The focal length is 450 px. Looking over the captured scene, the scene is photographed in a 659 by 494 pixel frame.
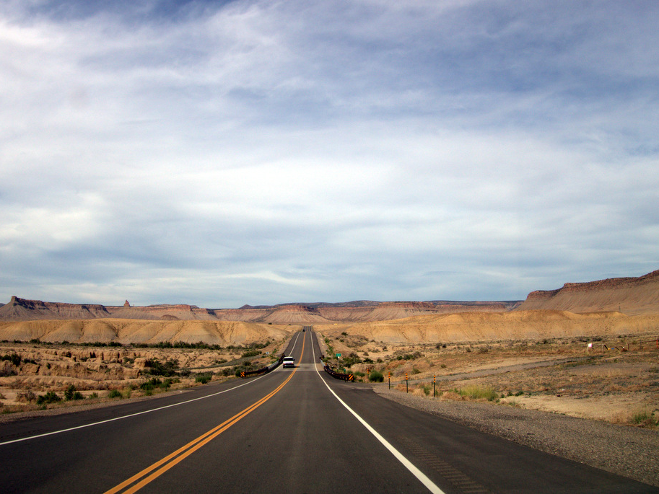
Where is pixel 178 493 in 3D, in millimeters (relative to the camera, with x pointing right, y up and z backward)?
(-1942, -3183, -5737)

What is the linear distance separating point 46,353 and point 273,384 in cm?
4307

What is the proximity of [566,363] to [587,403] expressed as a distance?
18036 millimetres

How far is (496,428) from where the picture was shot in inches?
454

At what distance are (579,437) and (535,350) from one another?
44711mm

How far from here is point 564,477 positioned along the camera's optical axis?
6644 millimetres

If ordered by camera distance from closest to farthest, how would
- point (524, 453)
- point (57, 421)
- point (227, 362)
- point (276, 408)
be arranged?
1. point (524, 453)
2. point (57, 421)
3. point (276, 408)
4. point (227, 362)

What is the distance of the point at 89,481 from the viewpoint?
6.36m

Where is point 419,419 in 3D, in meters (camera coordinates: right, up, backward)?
(2.64, -5.11, -13.31)

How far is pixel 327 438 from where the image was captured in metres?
10.0

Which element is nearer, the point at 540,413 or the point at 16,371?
the point at 540,413

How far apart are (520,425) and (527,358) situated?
104 ft

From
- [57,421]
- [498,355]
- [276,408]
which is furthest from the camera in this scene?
[498,355]

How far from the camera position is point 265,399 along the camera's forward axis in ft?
65.6

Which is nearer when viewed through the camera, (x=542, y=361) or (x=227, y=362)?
(x=542, y=361)

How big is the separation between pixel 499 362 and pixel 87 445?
3588 centimetres

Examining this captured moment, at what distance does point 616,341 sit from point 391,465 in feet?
212

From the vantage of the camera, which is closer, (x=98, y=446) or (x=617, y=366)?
(x=98, y=446)

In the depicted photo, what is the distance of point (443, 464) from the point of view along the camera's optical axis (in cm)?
741

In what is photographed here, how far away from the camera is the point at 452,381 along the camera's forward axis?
29316 mm

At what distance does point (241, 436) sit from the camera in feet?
33.2

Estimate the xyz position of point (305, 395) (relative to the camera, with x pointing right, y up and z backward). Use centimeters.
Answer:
(-121, -749, -2252)

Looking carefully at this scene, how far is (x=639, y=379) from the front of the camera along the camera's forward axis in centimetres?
1999
